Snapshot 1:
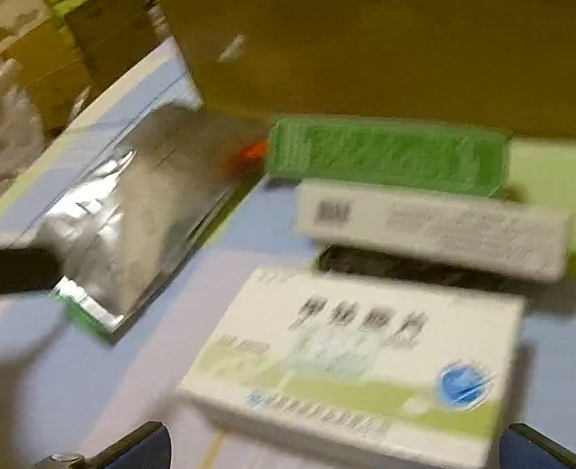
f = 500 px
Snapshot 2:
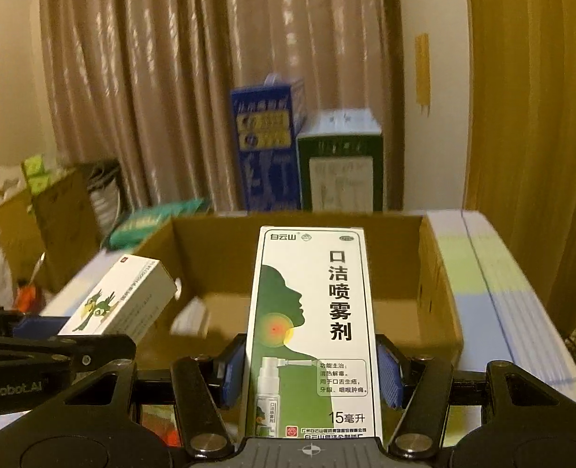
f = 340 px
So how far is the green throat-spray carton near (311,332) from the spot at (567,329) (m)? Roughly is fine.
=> 0.99m.
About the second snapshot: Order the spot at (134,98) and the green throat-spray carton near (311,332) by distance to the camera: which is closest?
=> The green throat-spray carton near (311,332).
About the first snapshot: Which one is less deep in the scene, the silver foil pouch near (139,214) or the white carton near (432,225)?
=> The white carton.
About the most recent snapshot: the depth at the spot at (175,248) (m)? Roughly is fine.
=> 0.45m.
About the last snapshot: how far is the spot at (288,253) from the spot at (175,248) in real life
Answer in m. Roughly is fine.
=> 0.35m.
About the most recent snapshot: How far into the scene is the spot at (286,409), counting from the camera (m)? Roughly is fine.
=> 0.10m.
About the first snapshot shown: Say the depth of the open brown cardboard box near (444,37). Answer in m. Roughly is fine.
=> 0.27m.
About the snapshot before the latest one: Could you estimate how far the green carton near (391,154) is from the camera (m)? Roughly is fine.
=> 0.22m.
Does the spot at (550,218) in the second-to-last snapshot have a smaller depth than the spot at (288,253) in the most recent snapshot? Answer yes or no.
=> No.
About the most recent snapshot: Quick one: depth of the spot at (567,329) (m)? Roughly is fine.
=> 0.70m.
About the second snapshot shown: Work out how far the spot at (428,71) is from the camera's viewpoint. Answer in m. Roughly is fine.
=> 0.83m.
